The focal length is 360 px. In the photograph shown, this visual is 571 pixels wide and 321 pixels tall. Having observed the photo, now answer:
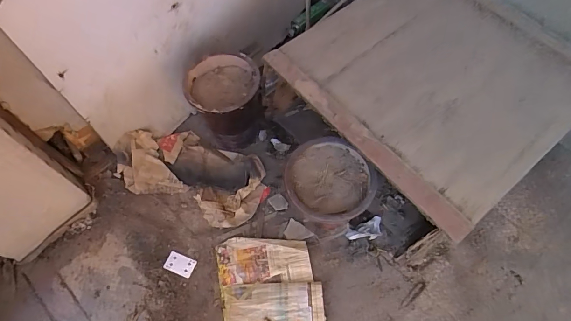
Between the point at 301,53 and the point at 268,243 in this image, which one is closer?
the point at 301,53

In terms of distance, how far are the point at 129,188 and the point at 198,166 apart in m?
0.263

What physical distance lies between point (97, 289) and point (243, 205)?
1.777 ft

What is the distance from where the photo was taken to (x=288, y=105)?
57.35 inches

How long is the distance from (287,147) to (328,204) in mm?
433

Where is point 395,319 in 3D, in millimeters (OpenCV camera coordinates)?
(344, 497, 1116)

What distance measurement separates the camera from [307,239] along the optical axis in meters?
1.226

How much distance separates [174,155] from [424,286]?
100.4cm

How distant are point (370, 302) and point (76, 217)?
3.431ft

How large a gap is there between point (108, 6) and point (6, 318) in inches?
40.33

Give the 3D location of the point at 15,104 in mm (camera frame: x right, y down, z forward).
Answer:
(-785, -163, 1038)

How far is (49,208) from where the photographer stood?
1.108 meters

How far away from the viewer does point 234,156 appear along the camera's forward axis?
1.372 m

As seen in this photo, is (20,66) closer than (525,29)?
Yes

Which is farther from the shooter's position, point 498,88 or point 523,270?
point 523,270

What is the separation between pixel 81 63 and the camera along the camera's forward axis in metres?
1.084

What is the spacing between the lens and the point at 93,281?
1185 millimetres

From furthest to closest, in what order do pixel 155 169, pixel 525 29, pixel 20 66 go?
pixel 155 169 > pixel 525 29 > pixel 20 66

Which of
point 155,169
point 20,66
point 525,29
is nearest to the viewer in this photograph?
point 20,66

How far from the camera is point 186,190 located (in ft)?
4.311

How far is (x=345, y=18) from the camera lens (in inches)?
43.25

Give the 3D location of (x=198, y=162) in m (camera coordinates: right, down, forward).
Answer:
(-0.334, 0.006, 1.372)

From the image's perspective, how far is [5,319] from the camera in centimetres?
111.4
